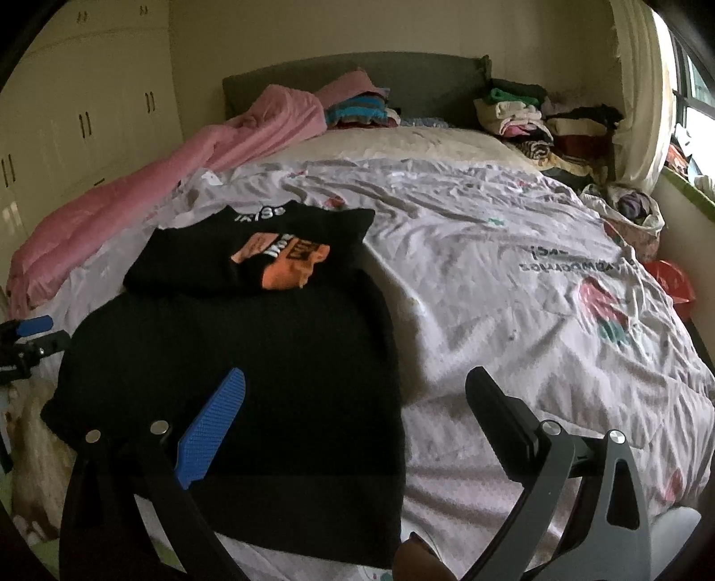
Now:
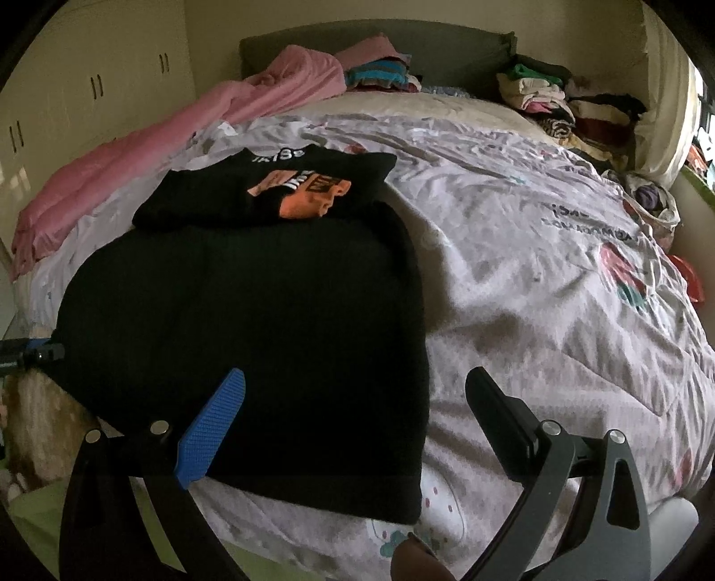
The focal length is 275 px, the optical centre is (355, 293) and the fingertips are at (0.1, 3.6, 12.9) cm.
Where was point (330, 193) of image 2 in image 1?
[310, 260]
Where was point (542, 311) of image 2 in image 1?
[513, 375]
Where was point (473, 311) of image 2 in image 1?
[444, 385]
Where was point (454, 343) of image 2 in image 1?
[428, 412]
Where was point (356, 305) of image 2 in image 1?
[336, 384]
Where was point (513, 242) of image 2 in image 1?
[490, 298]
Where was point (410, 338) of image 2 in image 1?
[387, 413]
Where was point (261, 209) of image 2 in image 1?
[245, 279]
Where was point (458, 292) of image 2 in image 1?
[431, 366]
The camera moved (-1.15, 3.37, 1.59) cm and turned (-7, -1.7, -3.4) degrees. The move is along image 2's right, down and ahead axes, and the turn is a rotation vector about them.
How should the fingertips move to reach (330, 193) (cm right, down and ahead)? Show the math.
Match in image 1: (310, 260)
Lens distortion: too large to triangulate
Estimated depth ≈ 28.7 cm
Right of the camera ≈ -2.7 cm
Down from the camera ≈ -11.0 cm
Offset = (right, down, depth) − fingertips = (-2.7, -11.0, 28.7) − (0.1, 3.6, 12.9) = (-2.8, -14.6, 15.8) cm
Would the fingertips close on that exact spot? no
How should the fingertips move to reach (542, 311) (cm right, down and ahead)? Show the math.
Match in image 1: (513, 375)
Lens distortion: too large to triangulate
Estimated depth ≈ 16.2 cm
Right of the camera ≈ 13.3 cm
Down from the camera ≈ 1.3 cm
Offset = (right, down, depth) − fingertips = (13.3, 1.3, 16.2) − (0.1, 3.6, 12.9) = (13.2, -2.3, 3.3) cm
Would the fingertips close on that exact spot? no
